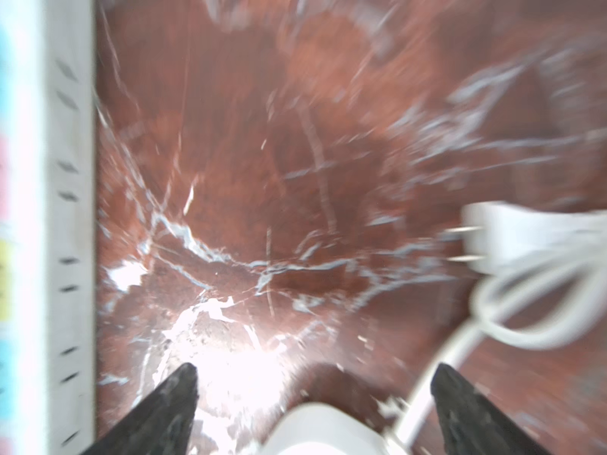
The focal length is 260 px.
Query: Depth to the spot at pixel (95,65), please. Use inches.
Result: 5.5 in
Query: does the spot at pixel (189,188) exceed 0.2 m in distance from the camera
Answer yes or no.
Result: No
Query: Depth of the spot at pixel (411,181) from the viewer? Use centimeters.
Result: 12.9 cm
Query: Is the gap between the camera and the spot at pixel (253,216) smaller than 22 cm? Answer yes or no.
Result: Yes
